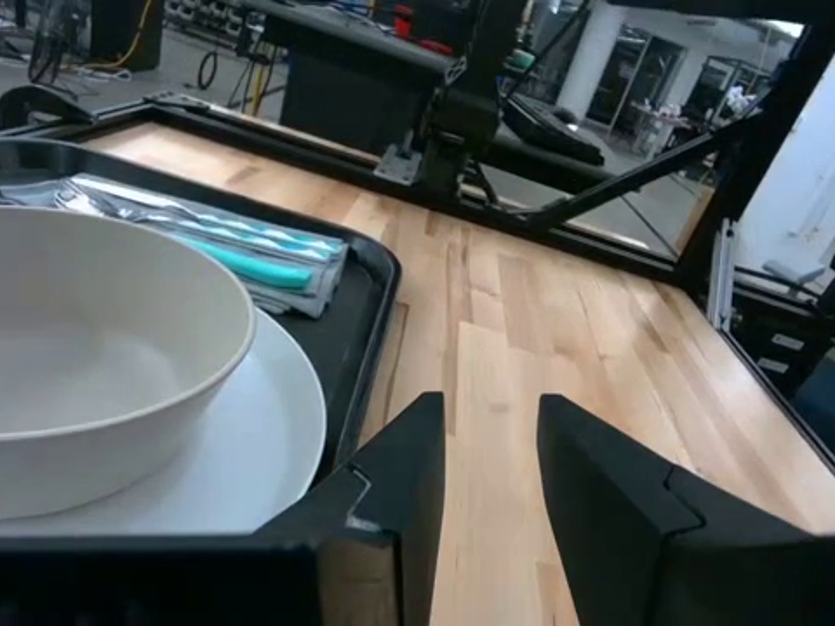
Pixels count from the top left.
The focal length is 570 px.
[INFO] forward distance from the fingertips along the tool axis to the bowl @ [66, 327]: 18.2 cm.
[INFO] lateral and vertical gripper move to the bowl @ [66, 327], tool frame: Left: 21.1 cm / down: 5.1 cm.
